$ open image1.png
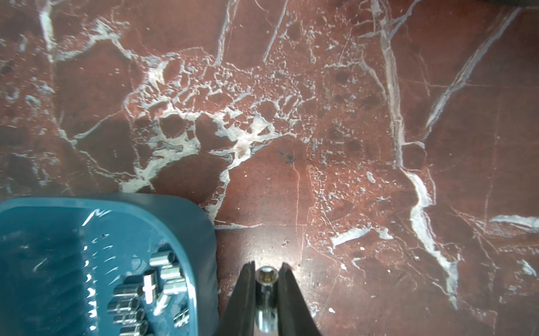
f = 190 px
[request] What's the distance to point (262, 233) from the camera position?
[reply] 0.172 metres
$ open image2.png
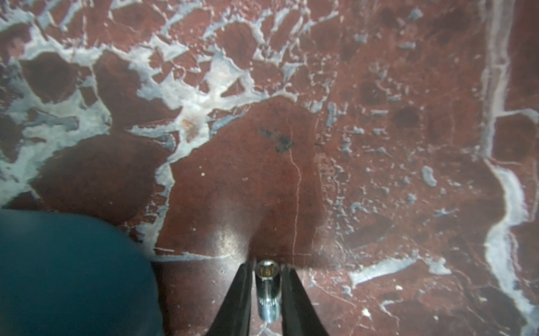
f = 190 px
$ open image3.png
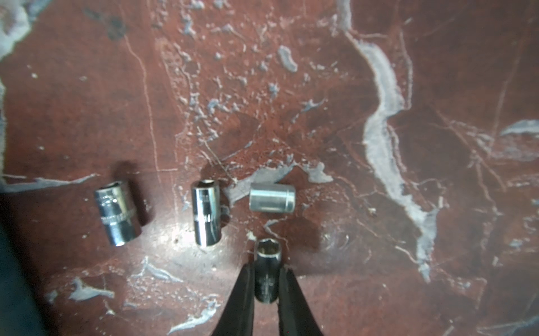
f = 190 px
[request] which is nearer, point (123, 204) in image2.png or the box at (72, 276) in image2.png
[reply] the box at (72, 276) in image2.png
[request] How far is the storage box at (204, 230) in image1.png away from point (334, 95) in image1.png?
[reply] 0.147 metres
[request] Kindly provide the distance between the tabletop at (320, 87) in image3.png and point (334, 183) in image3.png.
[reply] 0.040 metres
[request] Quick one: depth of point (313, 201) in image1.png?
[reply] 0.164 metres
